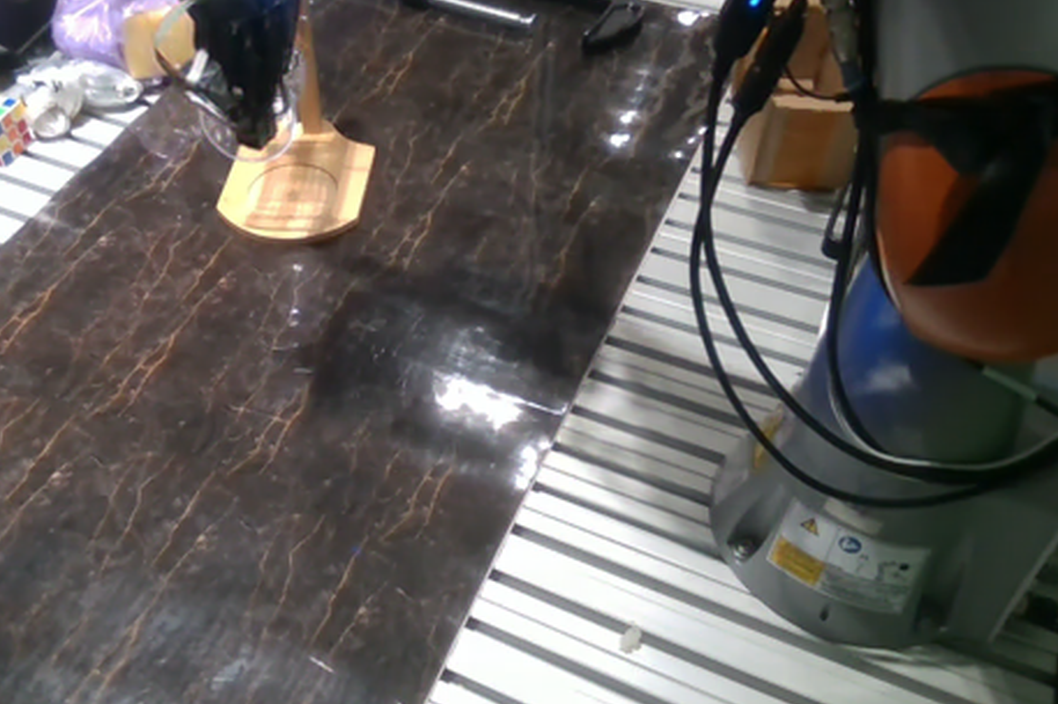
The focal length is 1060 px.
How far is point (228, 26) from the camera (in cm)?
73.7
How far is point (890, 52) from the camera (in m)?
0.481
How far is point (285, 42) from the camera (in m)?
0.806
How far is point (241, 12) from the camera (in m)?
0.718
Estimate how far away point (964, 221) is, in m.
0.473
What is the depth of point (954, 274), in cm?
48.4
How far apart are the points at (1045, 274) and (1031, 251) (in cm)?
1.2
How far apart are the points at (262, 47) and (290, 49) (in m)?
0.039
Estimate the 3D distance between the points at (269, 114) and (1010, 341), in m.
0.538
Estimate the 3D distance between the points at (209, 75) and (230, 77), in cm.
3.3
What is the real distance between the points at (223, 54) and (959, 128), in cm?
47.3
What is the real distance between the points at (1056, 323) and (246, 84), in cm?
53.4
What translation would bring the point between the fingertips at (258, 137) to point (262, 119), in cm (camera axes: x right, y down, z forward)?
0.5, -1.3, -1.0
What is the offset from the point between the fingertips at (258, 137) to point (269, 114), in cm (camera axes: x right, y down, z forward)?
1.1, -1.4, -1.8
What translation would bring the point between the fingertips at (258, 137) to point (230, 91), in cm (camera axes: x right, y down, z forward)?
-1.5, -2.6, -4.3
